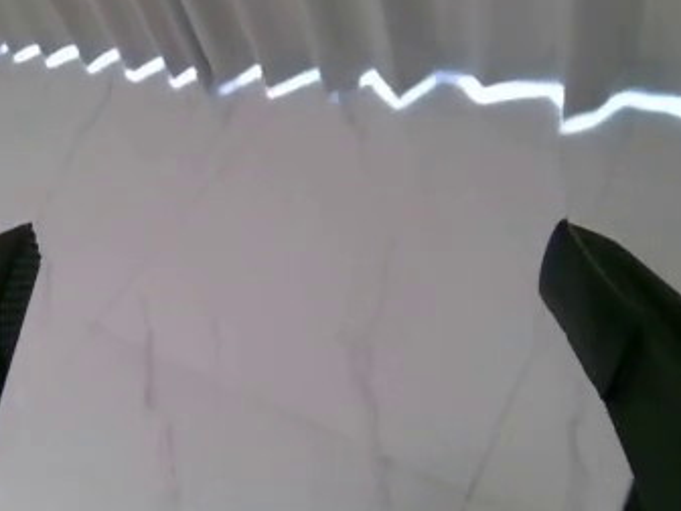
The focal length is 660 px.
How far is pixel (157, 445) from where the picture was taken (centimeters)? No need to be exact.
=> Approximately 113 centimeters.
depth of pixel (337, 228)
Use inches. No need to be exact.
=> Approximately 54 inches.
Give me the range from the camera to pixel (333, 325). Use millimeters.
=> Approximately 1222 millimeters.
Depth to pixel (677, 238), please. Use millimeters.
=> Approximately 1205 millimeters.
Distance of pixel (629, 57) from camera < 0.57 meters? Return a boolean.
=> False
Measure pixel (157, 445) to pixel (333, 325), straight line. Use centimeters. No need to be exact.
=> Approximately 38 centimeters.
